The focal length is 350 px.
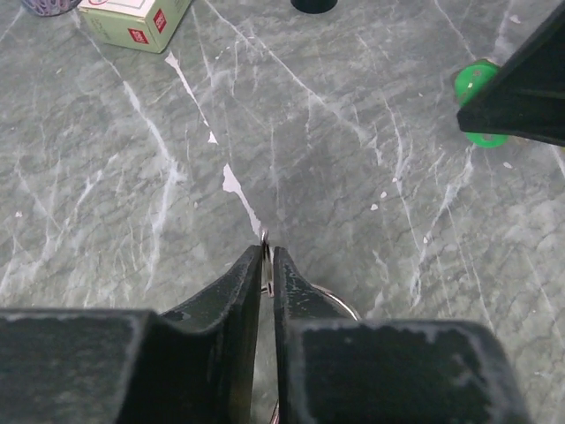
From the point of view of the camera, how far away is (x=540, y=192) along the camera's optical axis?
0.697 ft

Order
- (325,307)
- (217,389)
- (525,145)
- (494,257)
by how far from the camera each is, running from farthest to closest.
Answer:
(525,145), (494,257), (325,307), (217,389)

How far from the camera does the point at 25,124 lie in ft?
0.812

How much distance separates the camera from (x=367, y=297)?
0.191m

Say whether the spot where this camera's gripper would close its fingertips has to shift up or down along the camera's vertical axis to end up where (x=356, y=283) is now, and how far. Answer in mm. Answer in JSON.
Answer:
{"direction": "down", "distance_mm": 20}

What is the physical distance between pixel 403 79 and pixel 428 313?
0.544 ft

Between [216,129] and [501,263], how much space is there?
19.7 cm

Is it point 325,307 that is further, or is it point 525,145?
point 525,145

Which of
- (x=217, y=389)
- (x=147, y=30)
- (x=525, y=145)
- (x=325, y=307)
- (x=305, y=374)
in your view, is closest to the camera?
(x=305, y=374)

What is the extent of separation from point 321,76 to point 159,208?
0.150 m

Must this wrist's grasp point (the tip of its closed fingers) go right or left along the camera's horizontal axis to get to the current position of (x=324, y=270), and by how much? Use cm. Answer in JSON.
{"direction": "right", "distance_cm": 2.3}

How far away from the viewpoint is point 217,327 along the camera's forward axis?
63 millimetres

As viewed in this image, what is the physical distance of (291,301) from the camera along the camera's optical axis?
0.086 metres

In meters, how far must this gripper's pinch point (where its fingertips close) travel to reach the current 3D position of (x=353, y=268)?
0.064

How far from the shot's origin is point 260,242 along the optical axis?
0.200 metres

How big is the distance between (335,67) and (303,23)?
54 mm

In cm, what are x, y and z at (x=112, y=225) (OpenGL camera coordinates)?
(-10.5, -0.7, -21.3)

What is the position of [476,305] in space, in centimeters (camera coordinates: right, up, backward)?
(10.6, -4.9, -18.7)

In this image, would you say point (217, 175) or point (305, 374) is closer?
point (305, 374)

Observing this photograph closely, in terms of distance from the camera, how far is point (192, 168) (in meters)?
0.228

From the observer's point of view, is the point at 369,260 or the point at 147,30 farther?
the point at 147,30

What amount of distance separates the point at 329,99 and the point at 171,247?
14.8 centimetres

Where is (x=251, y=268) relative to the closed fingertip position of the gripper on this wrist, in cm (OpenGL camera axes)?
(-1.1, 0.1, 3.6)

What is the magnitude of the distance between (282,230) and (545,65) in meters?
0.143

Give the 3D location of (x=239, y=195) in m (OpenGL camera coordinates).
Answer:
(-0.026, 0.012, -0.218)

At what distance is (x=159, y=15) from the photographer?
253 mm

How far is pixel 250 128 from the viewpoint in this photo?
0.239 metres
